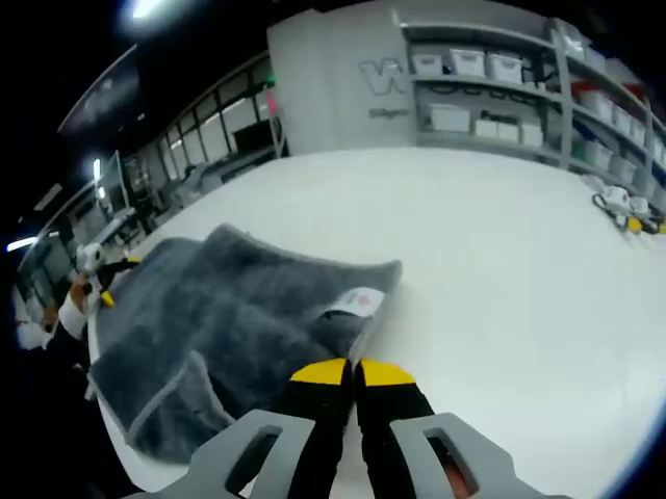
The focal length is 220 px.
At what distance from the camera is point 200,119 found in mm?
3306

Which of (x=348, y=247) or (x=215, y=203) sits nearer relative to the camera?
(x=348, y=247)

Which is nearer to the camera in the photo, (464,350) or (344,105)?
(464,350)

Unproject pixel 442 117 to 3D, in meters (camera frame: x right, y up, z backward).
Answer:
(0.916, 1.339, -1.632)

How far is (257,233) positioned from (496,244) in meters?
0.386

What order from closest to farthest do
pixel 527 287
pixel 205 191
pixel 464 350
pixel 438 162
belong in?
pixel 464 350
pixel 527 287
pixel 438 162
pixel 205 191

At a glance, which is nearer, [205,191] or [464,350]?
[464,350]

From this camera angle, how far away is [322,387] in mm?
80

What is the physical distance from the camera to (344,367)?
103 mm

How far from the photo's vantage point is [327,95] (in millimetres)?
2116

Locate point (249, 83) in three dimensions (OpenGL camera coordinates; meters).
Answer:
(-1.697, 3.054, -2.634)

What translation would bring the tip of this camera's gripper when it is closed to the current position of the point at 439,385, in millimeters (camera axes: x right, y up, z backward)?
(57, -37, -3)

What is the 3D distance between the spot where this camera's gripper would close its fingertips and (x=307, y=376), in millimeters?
49

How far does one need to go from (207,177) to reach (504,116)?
10.878ft

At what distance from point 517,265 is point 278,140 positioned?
9.578 ft

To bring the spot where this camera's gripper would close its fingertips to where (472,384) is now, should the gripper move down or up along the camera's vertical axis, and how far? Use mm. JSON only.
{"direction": "down", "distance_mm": 38}

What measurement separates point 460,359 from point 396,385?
0.094m

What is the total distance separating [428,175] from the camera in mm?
495

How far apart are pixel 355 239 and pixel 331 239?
1.39 inches

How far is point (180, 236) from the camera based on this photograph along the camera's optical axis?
0.456 metres

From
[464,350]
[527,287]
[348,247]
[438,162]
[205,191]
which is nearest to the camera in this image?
[464,350]

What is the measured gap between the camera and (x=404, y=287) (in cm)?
21.7

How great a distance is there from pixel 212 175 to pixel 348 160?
189.3 cm

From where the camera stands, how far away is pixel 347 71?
187.4cm

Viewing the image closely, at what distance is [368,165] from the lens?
63.9 cm

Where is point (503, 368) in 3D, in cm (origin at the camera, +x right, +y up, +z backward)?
(12.3, -8.7, -12.4)

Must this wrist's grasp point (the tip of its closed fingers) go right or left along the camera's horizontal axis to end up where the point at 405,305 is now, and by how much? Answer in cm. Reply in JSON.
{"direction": "right", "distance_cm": 4.4}
